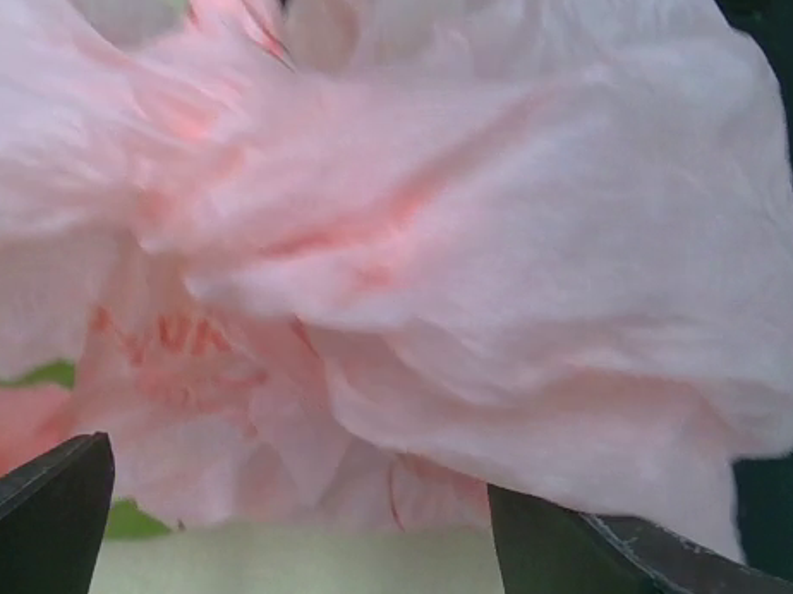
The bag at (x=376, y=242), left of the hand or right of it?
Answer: right
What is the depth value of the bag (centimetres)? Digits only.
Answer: 10.4
